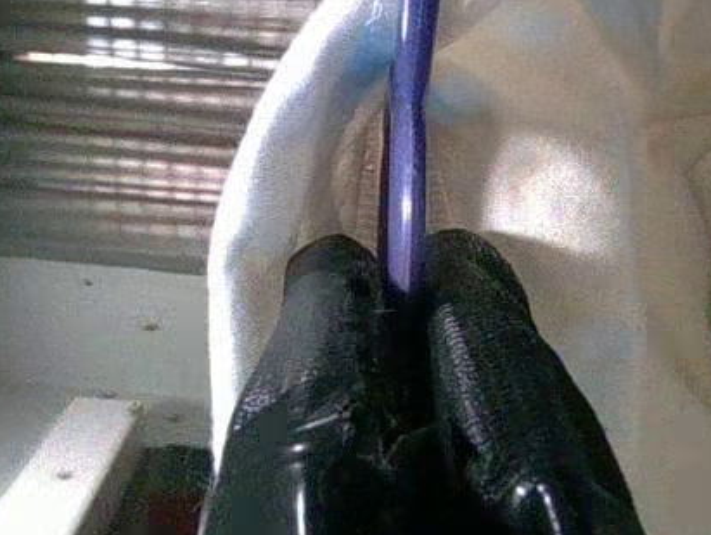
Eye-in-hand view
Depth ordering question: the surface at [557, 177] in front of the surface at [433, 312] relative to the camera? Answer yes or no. no
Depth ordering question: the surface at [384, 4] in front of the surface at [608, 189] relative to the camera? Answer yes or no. yes
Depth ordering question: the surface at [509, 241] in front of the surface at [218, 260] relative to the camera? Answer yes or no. no
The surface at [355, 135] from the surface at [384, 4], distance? around 1.9cm
